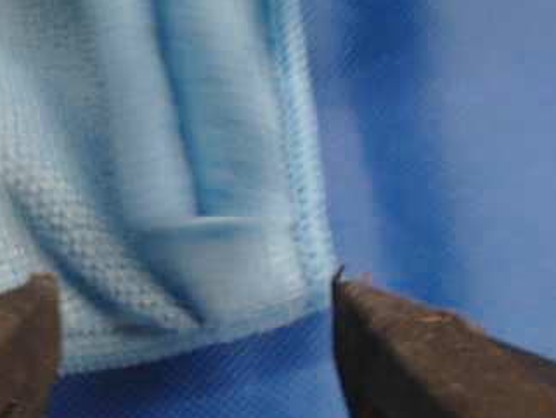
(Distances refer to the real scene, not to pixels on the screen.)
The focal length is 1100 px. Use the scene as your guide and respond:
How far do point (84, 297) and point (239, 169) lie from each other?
0.034 metres

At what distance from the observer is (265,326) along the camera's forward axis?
0.192m

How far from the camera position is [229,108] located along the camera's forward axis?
0.621ft

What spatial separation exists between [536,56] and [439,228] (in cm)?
4.1

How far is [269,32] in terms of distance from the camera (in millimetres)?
201

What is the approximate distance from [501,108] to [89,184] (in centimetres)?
8.3

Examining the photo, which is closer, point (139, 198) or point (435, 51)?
point (139, 198)

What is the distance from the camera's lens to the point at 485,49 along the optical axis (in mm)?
223

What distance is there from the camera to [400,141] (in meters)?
0.216

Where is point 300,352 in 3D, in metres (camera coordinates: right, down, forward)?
(0.004, 0.026, 0.198)

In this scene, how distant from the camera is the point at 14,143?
0.612 ft

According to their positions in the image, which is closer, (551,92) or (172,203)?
(172,203)

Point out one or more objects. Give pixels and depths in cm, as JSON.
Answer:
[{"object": "thin stitched hem", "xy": [279, 65], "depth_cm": 19.8}]

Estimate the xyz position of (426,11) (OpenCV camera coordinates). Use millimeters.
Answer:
(30, -39, 226)

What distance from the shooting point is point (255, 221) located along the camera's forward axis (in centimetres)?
18.5

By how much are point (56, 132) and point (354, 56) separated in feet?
0.209

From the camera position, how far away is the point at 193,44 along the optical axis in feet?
0.635
